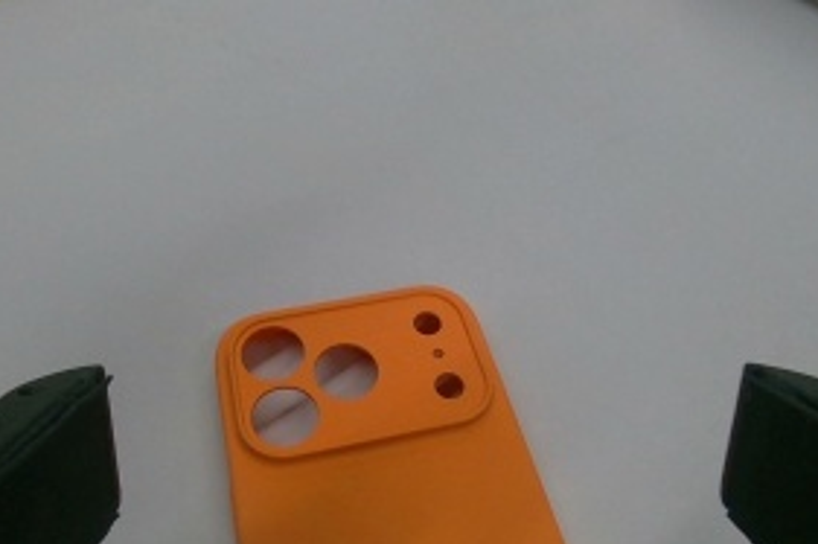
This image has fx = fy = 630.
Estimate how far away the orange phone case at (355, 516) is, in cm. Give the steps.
Actual span ~ 7.5 cm
Endpoints: (237, 535), (539, 488)
Span in pixels = sqrt((539 - 237)**2 + (535 - 488)**2) = 306 px
Depth = focal length * actual span / span in pixels = 630 * 7.5 / 306 = 15.4 cm
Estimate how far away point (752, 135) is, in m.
0.243
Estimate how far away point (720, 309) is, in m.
0.200
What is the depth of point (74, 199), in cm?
21.6
